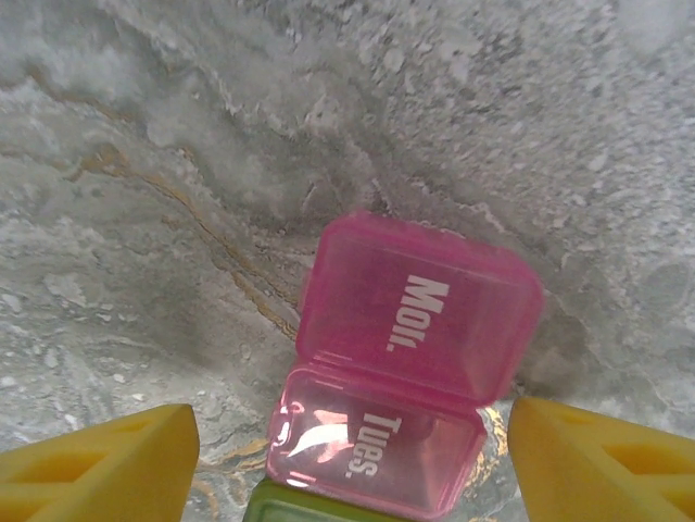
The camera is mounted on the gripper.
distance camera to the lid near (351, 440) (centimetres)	8.1
